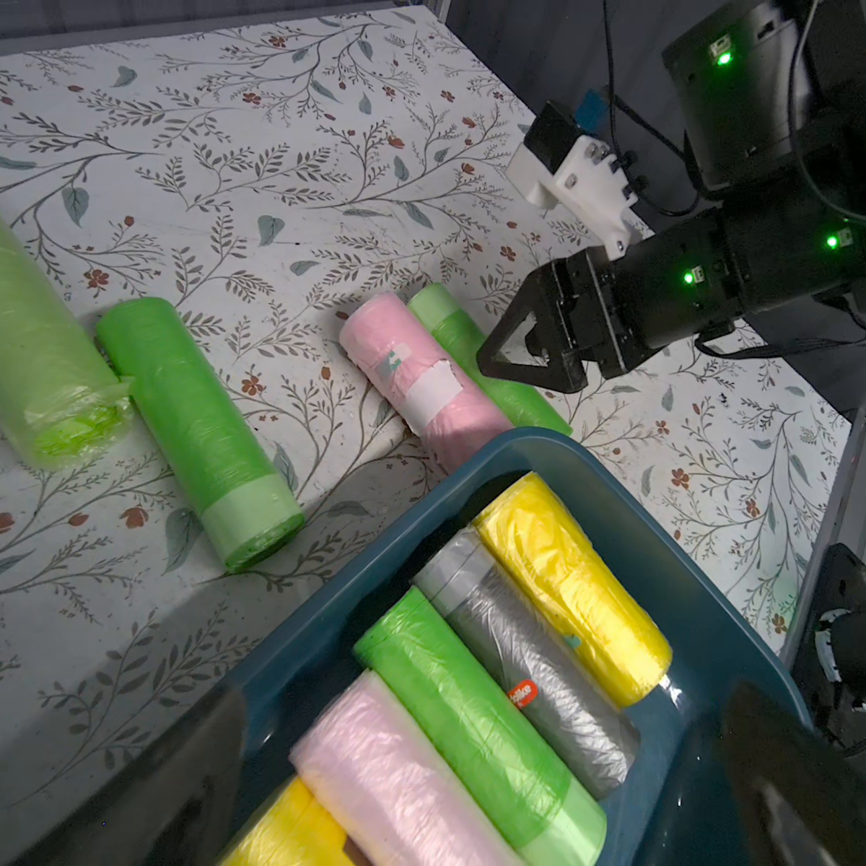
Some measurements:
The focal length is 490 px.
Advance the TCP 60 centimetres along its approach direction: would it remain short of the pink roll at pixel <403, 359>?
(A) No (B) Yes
A
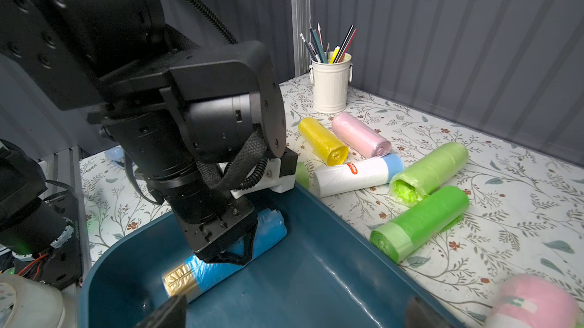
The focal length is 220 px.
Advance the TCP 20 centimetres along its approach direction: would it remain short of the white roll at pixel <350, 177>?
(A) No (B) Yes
B
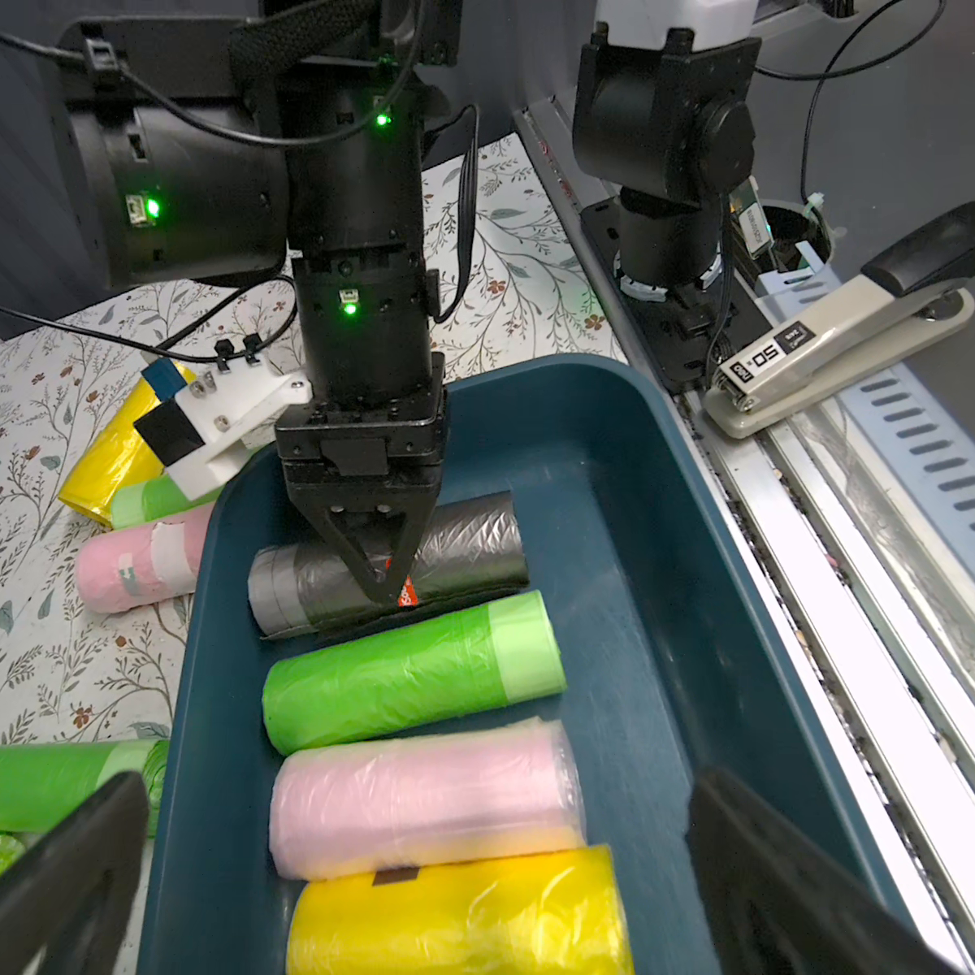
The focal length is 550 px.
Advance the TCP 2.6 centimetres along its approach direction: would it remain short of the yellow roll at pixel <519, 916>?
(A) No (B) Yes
B
